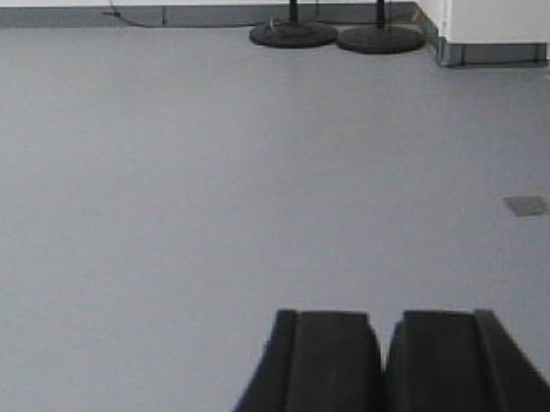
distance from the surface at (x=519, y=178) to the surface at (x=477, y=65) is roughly 1.1 metres
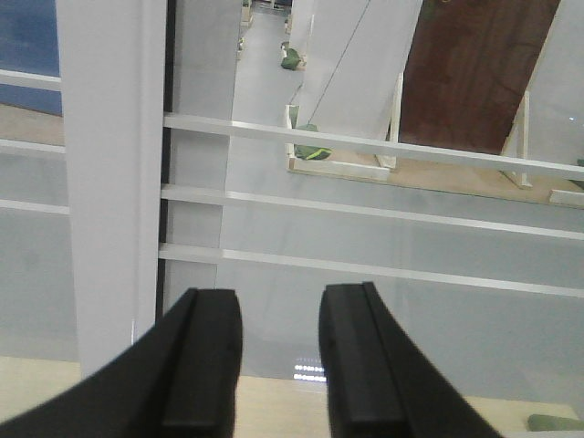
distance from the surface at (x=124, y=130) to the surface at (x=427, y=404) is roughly 0.3 metres
